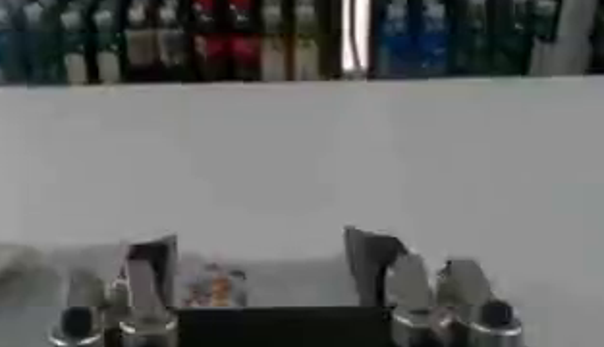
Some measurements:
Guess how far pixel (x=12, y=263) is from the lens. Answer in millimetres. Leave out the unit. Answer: 341
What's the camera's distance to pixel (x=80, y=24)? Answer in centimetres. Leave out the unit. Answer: 132.6
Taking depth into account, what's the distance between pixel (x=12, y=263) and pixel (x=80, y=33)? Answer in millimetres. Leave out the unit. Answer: 1104
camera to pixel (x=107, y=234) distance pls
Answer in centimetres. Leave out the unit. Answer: 40.1
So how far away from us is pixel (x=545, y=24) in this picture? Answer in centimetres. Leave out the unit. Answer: 131.2
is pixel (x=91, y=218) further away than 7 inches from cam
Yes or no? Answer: yes
